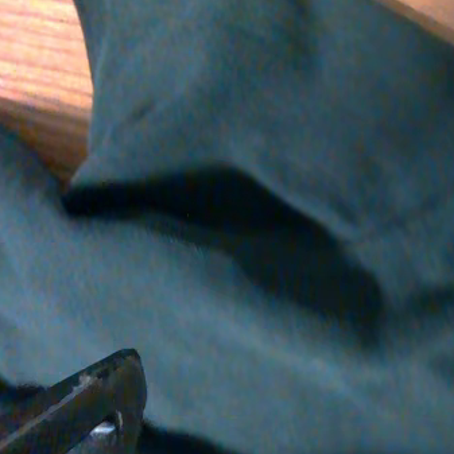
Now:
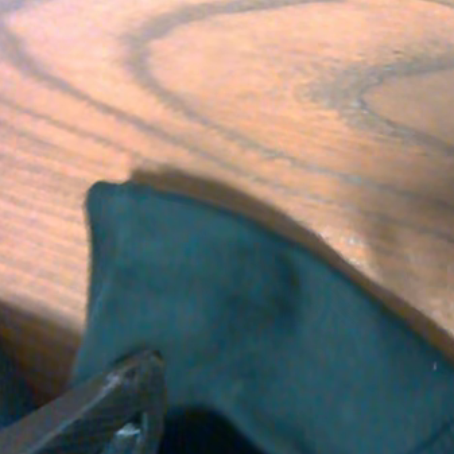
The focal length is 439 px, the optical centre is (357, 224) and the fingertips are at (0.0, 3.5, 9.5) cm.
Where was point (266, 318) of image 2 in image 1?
[278, 57]
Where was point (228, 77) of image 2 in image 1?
out of view
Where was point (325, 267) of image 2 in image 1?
out of view
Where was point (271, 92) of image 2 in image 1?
out of view
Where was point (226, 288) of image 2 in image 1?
[223, 17]
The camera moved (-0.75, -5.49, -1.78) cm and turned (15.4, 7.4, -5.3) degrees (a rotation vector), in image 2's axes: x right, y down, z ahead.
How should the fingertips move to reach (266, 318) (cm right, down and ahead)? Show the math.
Match in image 1: (278, 57)
Lens distortion: small
Corrected for the turn = (278, 57) rotated by (-15.4, -7.4, 5.3) degrees = (235, 171)
Shift in y = 171 - 318 = -147 px
Pixels from centre = 171 - 224 = -53 px
Depth = (focal length × move down - pixels from centre × move ahead) / shift = (439 × (-5.49) - (-53) × (-1.78)) / (-147) = (-2410.11 - 94.34) / (-147) = -2504.45 / (-147) = 17.0 cm
Right of the camera = (x - centre x) × depth / focal length = (266 - 357) × 17.0 / 439 = -3.5 cm
Down from the camera = (y - centre y) × depth / focal length = (318 - 224) × 17.0 / 439 = 3.6 cm
From the fingertips = (right, down, depth) - fingertips = (-3.5, 3.6, 17.0) - (0.0, 3.5, 9.5) = (-3.5, 0.1, 7.5) cm
Would closing now pinch that exact spot? no
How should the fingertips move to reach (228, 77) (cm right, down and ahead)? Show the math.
Match in image 1: out of view, so can't triangulate
Depth by eye ≈ 19.5 cm
Right of the camera = (x - centre x) × depth / focal length = (228 - 357) × 19.5 / 439 = -5.7 cm
Down from the camera = (y - centre y) × depth / focal length = (77 - 224) × 19.5 / 439 = -6.5 cm
From the fingertips = (right, down, depth) - fingertips = (-5.7, -6.5, 19.5) - (0.0, 3.5, 9.5) = (-5.7, -10.0, 10.0) cm
Would closing now pinch that exact spot? no
